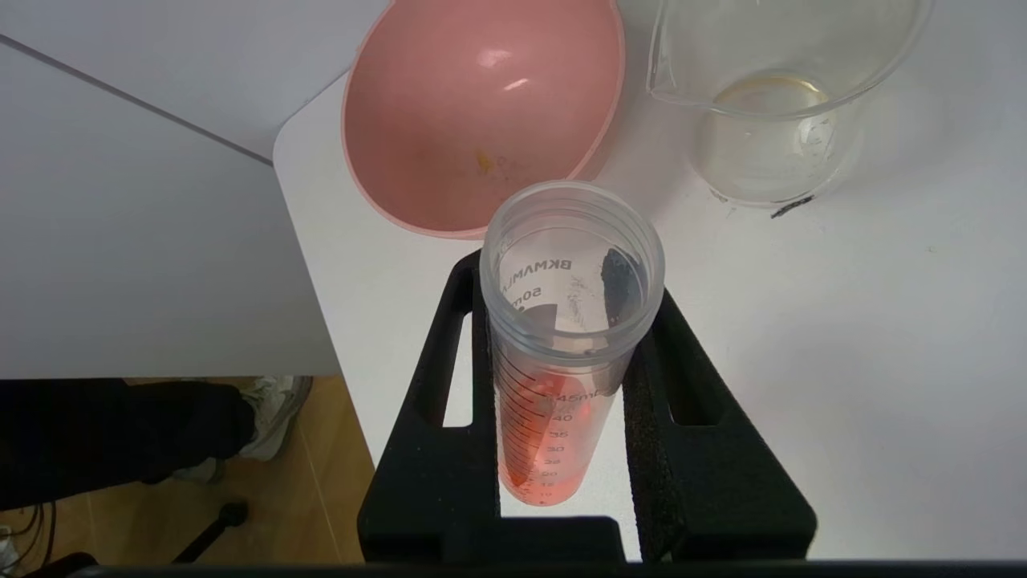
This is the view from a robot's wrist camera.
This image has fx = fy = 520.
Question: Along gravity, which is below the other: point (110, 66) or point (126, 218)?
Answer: point (126, 218)

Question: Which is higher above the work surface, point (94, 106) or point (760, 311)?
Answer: point (94, 106)

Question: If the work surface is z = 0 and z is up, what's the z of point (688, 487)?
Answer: 20.6 cm

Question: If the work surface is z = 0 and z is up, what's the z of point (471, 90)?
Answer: 2.0 cm

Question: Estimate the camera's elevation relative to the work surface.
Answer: 28.2 cm

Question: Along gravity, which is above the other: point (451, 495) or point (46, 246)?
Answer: point (451, 495)

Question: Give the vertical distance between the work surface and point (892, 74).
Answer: 0.0 cm

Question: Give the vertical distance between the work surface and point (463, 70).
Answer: 2.9 cm

